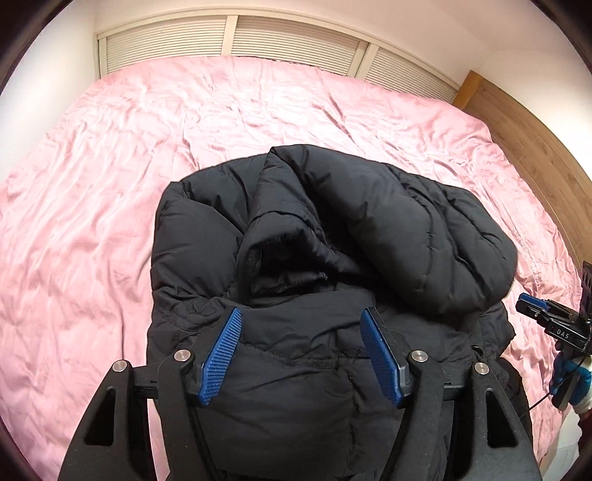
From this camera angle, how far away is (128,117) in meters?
0.35

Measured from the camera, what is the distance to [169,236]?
0.18 m

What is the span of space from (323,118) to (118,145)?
49.1 centimetres

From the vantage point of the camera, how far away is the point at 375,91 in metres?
0.75

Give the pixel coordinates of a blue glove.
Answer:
(577,373)

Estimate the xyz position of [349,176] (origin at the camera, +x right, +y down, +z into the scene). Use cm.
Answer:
(4.3, -6.4, 18.6)

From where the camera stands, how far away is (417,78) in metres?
0.97

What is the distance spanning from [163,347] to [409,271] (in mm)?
204

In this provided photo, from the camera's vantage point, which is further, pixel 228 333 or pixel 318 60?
pixel 318 60

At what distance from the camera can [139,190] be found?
27.1 cm

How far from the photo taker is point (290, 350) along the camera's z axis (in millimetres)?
168

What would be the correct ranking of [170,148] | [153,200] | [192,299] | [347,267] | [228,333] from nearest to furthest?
[228,333]
[192,299]
[347,267]
[153,200]
[170,148]

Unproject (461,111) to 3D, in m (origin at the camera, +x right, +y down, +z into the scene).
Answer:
(0.825, -0.712, 0.783)

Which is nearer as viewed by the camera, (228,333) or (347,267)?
(228,333)

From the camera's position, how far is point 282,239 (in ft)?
0.53

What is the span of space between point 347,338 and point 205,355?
0.14m

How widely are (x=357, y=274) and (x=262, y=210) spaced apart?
10.5cm

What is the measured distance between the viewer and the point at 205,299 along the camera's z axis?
0.17 m

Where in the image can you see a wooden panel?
(532, 133)
